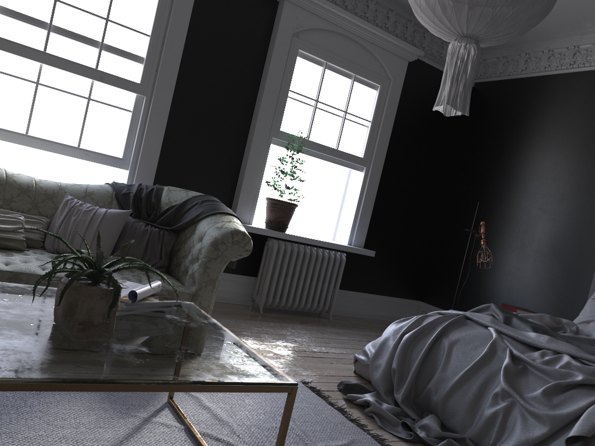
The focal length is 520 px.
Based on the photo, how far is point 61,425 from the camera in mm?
2290

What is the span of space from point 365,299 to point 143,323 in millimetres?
4929

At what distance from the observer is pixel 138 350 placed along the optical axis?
1.82 meters

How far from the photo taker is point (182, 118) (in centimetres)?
519

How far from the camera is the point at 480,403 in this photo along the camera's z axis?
10.4 ft

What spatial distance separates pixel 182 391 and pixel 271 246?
399 cm

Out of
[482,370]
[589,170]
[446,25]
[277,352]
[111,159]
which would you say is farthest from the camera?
[589,170]

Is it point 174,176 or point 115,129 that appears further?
point 174,176

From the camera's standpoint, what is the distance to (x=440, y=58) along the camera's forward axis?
6.83m

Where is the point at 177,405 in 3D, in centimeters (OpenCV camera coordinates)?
(-63, 91, 272)

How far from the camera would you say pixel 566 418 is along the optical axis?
8.86ft

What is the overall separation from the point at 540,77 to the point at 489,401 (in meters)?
4.85

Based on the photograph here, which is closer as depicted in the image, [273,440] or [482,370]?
[273,440]

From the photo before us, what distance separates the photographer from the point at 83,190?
13.9 ft

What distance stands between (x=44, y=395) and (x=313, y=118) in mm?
4208

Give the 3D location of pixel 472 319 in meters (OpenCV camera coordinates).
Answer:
(1.29, 0.64, 3.82)

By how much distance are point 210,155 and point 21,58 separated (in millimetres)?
1880

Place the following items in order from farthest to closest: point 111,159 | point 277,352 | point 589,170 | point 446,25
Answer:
point 589,170 → point 111,159 → point 277,352 → point 446,25

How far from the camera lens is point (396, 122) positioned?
6.65 m

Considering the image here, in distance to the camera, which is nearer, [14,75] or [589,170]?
[14,75]

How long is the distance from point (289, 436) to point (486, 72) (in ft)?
20.0

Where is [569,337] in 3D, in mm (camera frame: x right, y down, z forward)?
(2039, 782, 3859)

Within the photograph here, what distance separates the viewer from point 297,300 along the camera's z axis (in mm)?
5814
